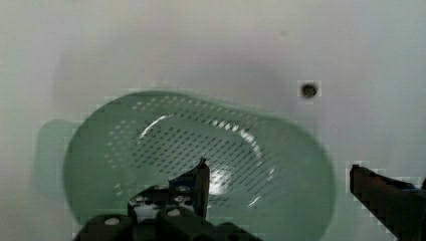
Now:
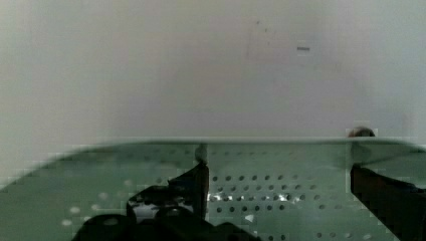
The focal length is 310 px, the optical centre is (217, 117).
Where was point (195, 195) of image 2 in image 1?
on the gripper
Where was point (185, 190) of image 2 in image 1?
on the gripper
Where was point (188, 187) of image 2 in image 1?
on the gripper
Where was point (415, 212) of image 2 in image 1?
on the gripper
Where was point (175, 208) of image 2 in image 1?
on the gripper
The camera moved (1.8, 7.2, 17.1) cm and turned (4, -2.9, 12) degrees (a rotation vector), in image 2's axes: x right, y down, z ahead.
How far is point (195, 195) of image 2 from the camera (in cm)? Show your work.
Match in image 1: it moves with the camera, so can't triangulate
Estimated depth ≈ 12.1 cm
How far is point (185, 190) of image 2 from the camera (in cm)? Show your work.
Match in image 1: it moves with the camera, so can't triangulate
Estimated depth ≈ 12.3 cm
